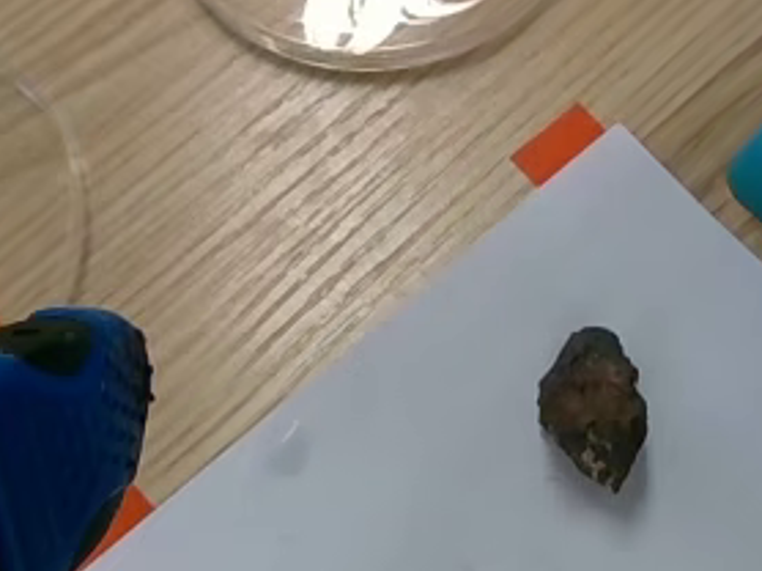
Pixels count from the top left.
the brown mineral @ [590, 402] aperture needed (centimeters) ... 1.9
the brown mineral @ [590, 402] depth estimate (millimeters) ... 181
